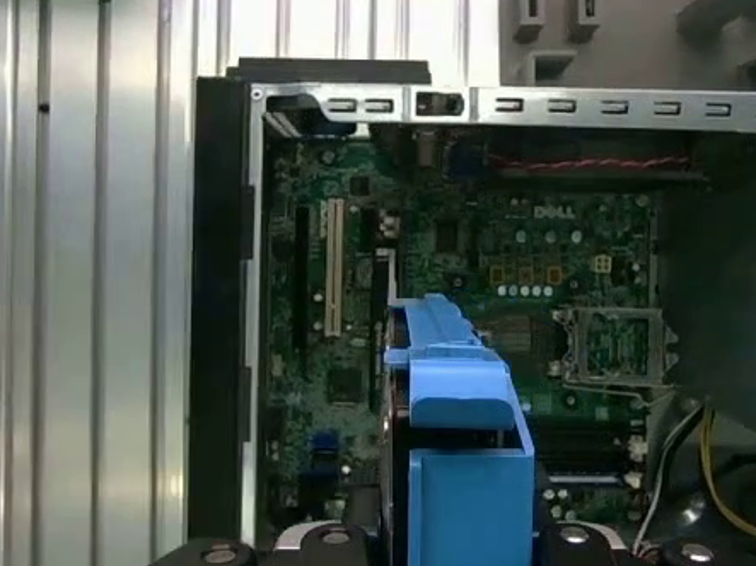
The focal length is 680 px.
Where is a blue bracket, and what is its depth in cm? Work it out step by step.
Position in the image: (468, 522)
Endpoints: (410, 459), (531, 448)
Apparent size = √((531 - 410)² + (459 - 448)²) = 121 px
Actual size ≈ 2.1 cm
Depth = focal length · actual size / apparent size = 680 · 2.1 / 121 = 11.8 cm
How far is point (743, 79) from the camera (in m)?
0.447
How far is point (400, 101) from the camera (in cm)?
27.9
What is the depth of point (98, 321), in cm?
45.3
